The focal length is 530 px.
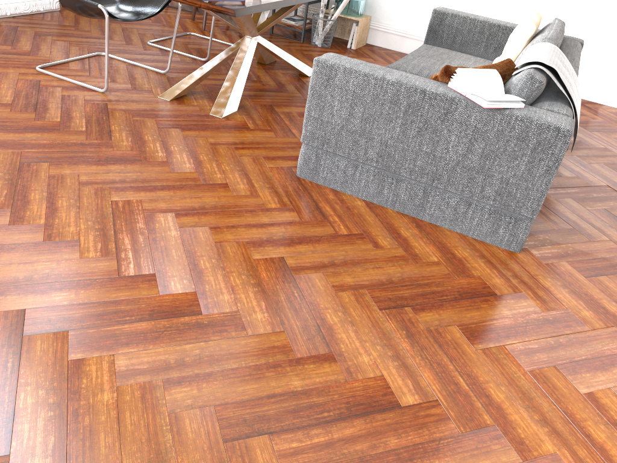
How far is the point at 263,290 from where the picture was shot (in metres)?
2.08

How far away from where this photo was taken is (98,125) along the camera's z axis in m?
3.12

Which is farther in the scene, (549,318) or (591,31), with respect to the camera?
(591,31)

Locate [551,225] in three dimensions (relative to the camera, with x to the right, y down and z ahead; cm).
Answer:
(132, -9, 291)

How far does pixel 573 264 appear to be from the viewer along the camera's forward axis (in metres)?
2.60

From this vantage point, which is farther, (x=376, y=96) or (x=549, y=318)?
(x=376, y=96)

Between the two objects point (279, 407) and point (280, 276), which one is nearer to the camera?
point (279, 407)

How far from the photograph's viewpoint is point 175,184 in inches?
105

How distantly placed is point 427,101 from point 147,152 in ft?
4.96

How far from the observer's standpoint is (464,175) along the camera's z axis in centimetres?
255

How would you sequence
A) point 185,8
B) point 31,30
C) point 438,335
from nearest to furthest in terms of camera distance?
point 438,335
point 31,30
point 185,8

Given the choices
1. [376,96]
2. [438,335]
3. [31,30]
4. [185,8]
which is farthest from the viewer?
[185,8]

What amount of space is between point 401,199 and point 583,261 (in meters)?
0.94

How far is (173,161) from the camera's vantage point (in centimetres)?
288

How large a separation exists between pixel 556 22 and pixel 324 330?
10.9ft

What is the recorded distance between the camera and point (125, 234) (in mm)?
2262

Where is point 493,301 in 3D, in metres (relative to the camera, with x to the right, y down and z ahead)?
(0.78, 0.24, 2.25)

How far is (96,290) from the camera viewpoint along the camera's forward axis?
1.94 m

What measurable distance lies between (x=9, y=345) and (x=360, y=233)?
1521mm

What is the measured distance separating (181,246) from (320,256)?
594mm

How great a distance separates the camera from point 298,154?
10.5ft

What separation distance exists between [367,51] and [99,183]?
12.7 ft

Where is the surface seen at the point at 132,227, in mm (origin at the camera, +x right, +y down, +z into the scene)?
(-760, -67, 2311)
